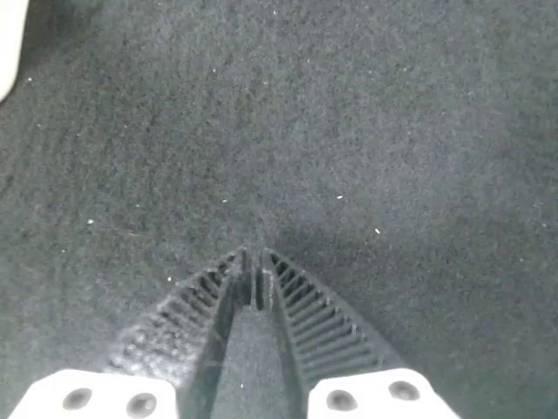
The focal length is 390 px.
Looking through the camera, the surface at (465, 240) is about 13.0 cm away.
The estimated depth of the surface at (534, 195) from the camera is 12.9 cm.
The distance from the camera to the surface at (422, 58) is 14.2 cm.
From the viewpoint of this photo, the surface at (127, 161) is 14.2 cm away.
The distance between the camera and the surface at (365, 312) comes out to 13.0 cm.
The 3D distance between the surface at (422, 58) and the surface at (127, 161) comes to 11.1 cm.
